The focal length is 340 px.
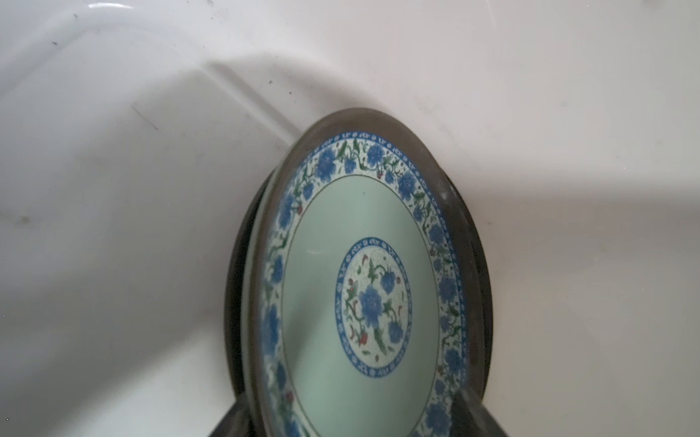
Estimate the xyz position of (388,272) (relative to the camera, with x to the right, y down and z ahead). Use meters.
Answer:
(0.018, 0.023, 0.159)

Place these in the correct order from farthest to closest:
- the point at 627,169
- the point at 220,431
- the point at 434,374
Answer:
the point at 434,374
the point at 627,169
the point at 220,431

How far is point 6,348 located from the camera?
0.10 meters

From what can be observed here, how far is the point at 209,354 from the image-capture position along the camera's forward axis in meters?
0.12

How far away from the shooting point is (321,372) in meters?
0.13

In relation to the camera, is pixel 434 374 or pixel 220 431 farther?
pixel 434 374

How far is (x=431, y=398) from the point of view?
6.32 inches

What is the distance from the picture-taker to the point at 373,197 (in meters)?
0.16

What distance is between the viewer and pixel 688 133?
109 millimetres

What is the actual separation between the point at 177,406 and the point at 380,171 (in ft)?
0.37

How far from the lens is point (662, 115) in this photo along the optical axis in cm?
10.8

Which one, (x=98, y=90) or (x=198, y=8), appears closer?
(x=98, y=90)

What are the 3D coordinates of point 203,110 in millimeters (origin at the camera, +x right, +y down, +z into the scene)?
(-57, -40, 133)

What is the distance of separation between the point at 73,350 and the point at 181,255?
3.8cm

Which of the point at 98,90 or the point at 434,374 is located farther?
the point at 434,374

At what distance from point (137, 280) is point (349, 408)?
88mm

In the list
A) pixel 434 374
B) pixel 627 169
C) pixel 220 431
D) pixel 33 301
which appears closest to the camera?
pixel 220 431

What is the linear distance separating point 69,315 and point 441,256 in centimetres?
15.2

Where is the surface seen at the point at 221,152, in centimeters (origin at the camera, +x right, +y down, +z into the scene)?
(-5.1, -2.5, 13.6)

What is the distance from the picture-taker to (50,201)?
104 millimetres

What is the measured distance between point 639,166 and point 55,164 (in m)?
0.20

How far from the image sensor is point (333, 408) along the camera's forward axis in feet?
0.43

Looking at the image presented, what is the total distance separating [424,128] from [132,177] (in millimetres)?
128
